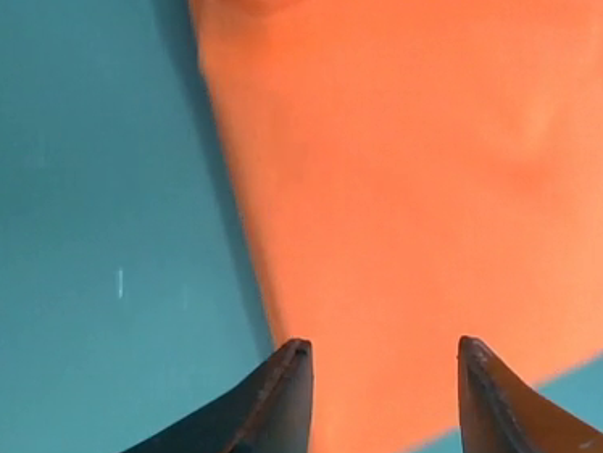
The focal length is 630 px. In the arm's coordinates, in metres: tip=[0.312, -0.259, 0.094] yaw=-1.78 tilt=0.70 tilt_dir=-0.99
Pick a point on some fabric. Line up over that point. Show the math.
Fabric: pixel (473, 86)
Spot straight below the gripper: (281, 266)
Gap right in the picture ~ 0.068 m
Gap up in the picture ~ 0.052 m
Picture right, in the arm's axes = (cos(yaw), sin(yaw)) = (cos(-1.78), sin(-1.78)) = (-0.208, -0.978)
Picture up, in the arm's axes = (-sin(yaw), cos(yaw)) = (0.978, -0.208)
Move = gap right * picture right + gap up * picture up = 0.068 * (-0.208, -0.978) + 0.052 * (0.978, -0.208) = (0.037, -0.077) m
New position = tip + move = (0.312, -0.259) + (0.037, -0.077) = (0.349, -0.336) m
Length of the move = sqrt(0.037**2 + (-0.077)**2) = 0.085 m
Lined up to begin with (within 0.02 m)? 0.085 >= 0.02, so no
